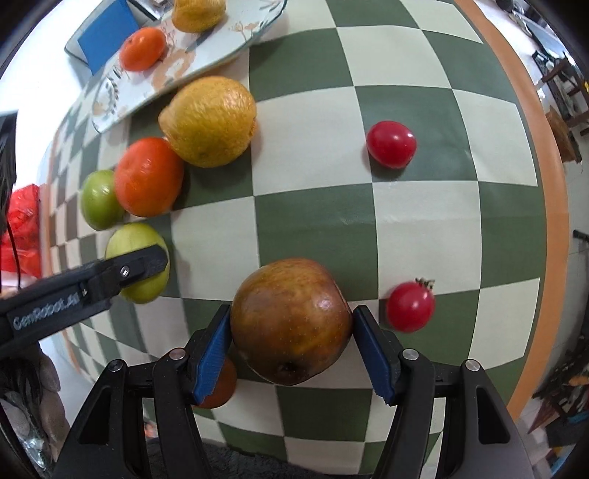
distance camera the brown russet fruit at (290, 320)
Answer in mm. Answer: 84
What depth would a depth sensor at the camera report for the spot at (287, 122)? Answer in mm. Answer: 145
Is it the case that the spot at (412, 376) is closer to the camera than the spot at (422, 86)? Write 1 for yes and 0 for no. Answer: 1
